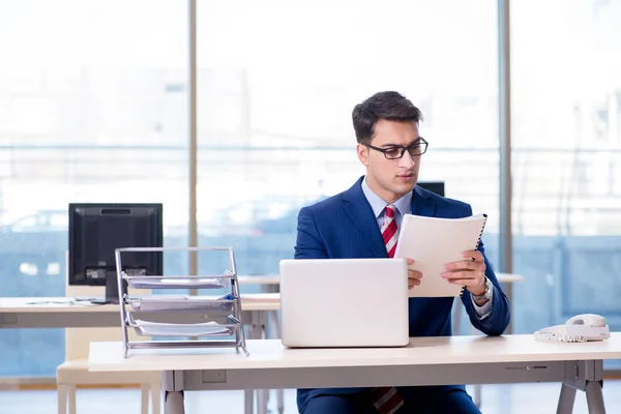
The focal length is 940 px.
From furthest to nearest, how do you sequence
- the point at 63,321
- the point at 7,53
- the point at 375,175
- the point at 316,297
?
the point at 7,53 > the point at 63,321 > the point at 375,175 > the point at 316,297

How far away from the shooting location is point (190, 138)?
598cm

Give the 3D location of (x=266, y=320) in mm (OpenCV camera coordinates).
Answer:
(-187, 482, 3996)

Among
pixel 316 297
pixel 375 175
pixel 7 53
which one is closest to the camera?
pixel 316 297

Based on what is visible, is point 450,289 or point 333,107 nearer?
point 450,289

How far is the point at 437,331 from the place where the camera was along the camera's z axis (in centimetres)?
264

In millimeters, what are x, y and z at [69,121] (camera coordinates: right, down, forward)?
(-1507, -535, 5887)

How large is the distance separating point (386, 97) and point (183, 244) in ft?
12.1

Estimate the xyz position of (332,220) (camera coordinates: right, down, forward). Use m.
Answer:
(0.06, 0.04, 2.67)

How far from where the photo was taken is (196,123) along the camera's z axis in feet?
19.7

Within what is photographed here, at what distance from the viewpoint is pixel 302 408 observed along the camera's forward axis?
8.11ft

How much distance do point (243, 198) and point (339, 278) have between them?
153 inches

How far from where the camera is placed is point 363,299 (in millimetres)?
2207

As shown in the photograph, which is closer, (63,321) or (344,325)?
(344,325)

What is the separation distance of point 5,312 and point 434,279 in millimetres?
2211

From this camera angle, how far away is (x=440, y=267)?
2.34 metres

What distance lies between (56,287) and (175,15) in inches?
73.7

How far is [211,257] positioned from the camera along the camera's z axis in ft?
20.0

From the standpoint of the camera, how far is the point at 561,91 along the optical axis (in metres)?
6.24

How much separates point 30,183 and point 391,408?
3.97 metres

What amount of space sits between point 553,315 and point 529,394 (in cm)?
92

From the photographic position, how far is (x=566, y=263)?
6270mm

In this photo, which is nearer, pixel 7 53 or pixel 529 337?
pixel 529 337
